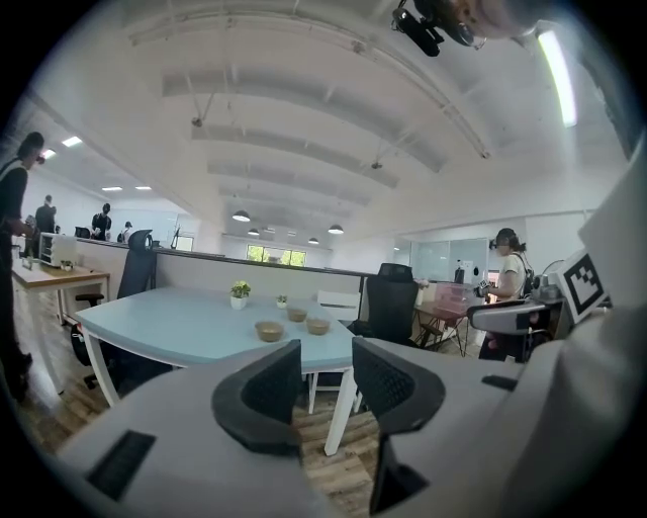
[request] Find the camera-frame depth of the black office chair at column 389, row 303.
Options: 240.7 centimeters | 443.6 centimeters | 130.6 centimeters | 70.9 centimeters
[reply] 130.6 centimeters
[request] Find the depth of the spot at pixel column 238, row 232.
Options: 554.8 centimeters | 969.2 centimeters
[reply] 554.8 centimeters
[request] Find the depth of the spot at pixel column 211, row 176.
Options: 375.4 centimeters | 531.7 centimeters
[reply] 375.4 centimeters
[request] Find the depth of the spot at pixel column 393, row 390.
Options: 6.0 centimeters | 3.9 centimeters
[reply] 6.0 centimeters
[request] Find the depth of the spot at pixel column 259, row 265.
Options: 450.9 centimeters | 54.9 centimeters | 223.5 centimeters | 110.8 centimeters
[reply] 110.8 centimeters
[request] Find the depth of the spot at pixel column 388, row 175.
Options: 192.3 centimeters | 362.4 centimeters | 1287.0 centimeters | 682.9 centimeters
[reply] 362.4 centimeters
